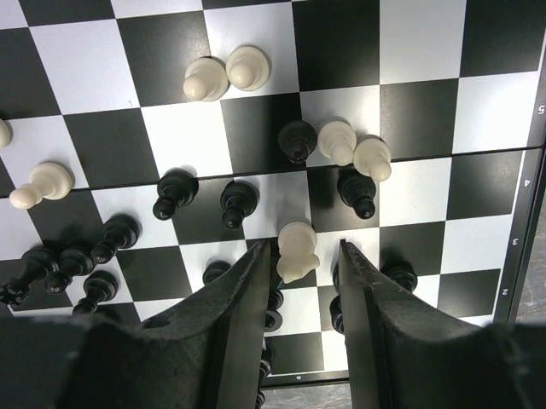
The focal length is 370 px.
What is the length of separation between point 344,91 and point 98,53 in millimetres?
93

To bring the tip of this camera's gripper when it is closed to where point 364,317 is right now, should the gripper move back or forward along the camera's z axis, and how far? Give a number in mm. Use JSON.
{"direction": "back", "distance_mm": 69}

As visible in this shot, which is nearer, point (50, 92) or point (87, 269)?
point (50, 92)

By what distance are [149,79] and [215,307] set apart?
9.9 cm

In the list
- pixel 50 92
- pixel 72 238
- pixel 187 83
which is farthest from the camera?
pixel 72 238

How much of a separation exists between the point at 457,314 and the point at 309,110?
13.8cm

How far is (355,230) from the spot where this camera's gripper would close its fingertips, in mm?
35

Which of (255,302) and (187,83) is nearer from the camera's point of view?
(255,302)

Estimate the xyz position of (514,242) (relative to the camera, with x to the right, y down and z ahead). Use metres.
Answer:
(0.119, 0.019, 0.171)

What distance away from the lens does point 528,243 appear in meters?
0.171

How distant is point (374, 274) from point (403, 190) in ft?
0.226

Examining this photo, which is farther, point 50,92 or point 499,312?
point 499,312

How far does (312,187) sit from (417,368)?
0.119m

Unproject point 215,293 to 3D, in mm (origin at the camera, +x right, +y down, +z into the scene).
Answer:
(-14, 22, 94)

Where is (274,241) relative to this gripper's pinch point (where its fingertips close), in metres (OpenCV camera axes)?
(-0.012, -0.001, 0.027)

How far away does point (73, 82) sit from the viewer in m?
0.148

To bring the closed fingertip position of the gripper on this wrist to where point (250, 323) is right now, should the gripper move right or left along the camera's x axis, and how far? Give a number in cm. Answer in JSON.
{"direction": "left", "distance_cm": 1.8}

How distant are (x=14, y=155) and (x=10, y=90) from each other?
27 millimetres

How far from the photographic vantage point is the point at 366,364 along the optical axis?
7.9cm

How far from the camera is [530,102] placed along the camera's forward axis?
0.141 m

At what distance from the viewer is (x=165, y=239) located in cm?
17.8

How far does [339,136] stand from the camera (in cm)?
14.5

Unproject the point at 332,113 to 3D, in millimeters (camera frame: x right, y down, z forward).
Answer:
(24, -37, 147)

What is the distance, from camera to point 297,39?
13.6 cm

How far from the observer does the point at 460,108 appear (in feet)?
0.471

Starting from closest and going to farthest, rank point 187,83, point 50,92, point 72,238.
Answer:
point 187,83, point 50,92, point 72,238

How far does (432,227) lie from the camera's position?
0.169m
